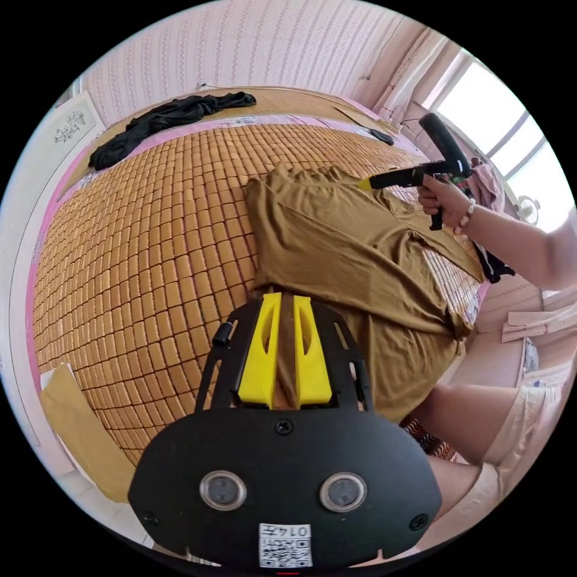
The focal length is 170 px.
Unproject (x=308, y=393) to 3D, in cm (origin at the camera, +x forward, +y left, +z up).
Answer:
(6.2, -0.8, -4.0)

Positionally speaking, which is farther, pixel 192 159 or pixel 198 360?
pixel 192 159

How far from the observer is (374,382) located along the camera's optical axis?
0.256 metres

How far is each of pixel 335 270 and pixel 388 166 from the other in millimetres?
594

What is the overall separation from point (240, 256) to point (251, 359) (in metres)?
0.223

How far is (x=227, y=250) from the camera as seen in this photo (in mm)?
266

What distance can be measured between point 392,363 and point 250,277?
30.2 cm

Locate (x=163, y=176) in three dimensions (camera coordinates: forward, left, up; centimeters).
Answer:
(28.3, 31.0, 29.1)

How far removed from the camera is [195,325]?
8.88 inches

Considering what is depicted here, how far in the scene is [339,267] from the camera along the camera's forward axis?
298 millimetres

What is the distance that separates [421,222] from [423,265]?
19.0cm

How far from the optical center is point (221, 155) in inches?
12.97

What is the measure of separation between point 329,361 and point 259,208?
0.978 ft

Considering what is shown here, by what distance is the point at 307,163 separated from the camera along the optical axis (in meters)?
0.378

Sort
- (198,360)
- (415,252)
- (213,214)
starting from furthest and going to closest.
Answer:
(415,252), (213,214), (198,360)

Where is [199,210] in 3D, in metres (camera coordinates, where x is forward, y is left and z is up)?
(0.274, 0.172, 0.161)

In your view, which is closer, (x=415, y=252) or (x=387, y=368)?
(x=387, y=368)

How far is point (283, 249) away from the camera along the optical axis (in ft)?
0.947

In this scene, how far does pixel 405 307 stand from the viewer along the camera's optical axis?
0.308 m

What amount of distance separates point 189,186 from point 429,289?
2.037ft

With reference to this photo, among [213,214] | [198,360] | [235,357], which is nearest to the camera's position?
[235,357]

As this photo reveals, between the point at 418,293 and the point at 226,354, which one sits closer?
the point at 226,354

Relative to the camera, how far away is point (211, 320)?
0.234 metres
